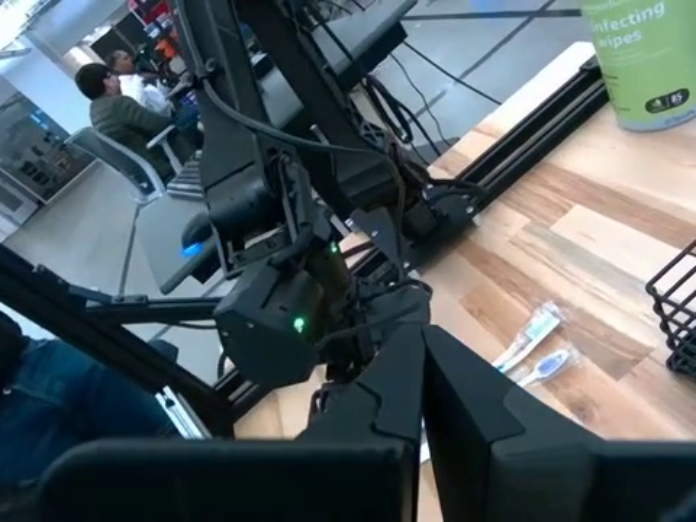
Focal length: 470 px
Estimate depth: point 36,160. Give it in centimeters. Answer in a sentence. The distance between the lens and point 36,160 is 475.3 centimeters.
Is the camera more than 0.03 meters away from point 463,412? yes
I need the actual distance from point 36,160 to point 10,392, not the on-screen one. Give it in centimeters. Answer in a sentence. Measured in 3D, the distance from point 36,160 to point 10,392 is 467.8 centimeters.
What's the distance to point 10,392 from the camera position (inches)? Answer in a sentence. In camera coordinates, point 10,392 has a depth of 36.4 inches.
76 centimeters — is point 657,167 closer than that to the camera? yes
